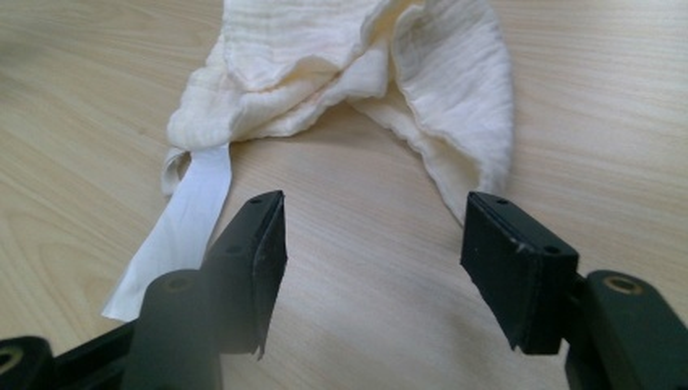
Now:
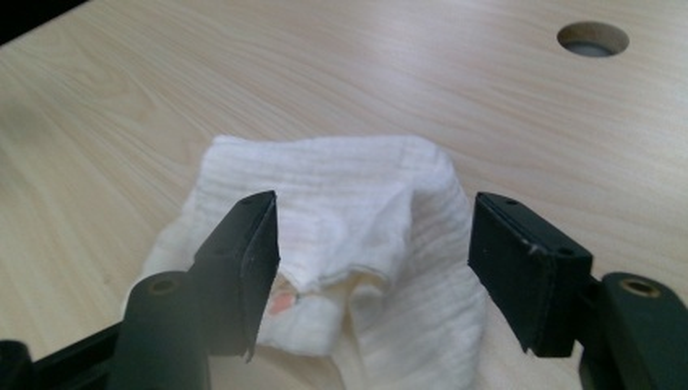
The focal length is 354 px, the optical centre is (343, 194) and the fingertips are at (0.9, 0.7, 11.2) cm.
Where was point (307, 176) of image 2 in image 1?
[326, 2]
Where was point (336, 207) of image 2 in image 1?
[358, 20]
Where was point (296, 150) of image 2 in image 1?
out of view
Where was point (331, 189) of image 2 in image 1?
[350, 6]
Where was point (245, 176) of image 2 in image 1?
[269, 4]
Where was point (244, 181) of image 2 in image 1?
[268, 8]
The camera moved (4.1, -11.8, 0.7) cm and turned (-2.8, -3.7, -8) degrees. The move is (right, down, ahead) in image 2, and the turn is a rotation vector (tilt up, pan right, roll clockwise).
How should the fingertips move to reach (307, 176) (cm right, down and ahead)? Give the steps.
In image 1: (326, 2)
Lens distortion: small
With the camera's turn undone = (326, 2) rotated by (2.8, 3.7, 8) degrees = (378, -20)
Shift in y = -20 - 176 = -196 px
Pixels from centre = -20 - 194 = -214 px
Depth = (focal length * move down - pixels from centre * move ahead) / shift = (354 * (-11.8) - (-214) * 0.7) / (-196) = (-4177.2 - (-149.8)) / (-196) = -4027.4 / (-196) = 20.5 cm
Right of the camera = (x - centre x) * depth / focal length = (307 - 343) * 20.5 / 354 = -2.1 cm
Down from the camera = (y - centre y) * depth / focal length = (176 - 194) * 20.5 / 354 = -1.0 cm
From the fingertips = (right, down, depth) - fingertips = (-2.1, -1.0, 20.5) - (0.9, 0.7, 11.2) = (-3.0, -1.7, 9.3) cm
Between the fingers? no
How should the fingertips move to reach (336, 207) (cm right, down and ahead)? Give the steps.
In image 1: (358, 20)
Lens distortion: small
With the camera's turn undone = (358, 20) rotated by (2.8, 3.7, 8) degrees = (408, 2)
Shift in y = 2 - 207 = -205 px
Pixels from centre = 2 - 194 = -192 px
Depth = (focal length * move down - pixels from centre * move ahead) / shift = (354 * (-11.8) - (-192) * 0.7) / (-205) = (-4177.2 - (-134.4)) / (-205) = -4042.8 / (-205) = 19.7 cm
Right of the camera = (x - centre x) * depth / focal length = (336 - 343) * 19.7 / 354 = -0.4 cm
Down from the camera = (y - centre y) * depth / focal length = (207 - 194) * 19.7 / 354 = 0.7 cm
From the fingertips = (right, down, depth) - fingertips = (-0.4, 0.7, 19.7) - (0.9, 0.7, 11.2) = (-1.3, 0.0, 8.5) cm
Between the fingers? no
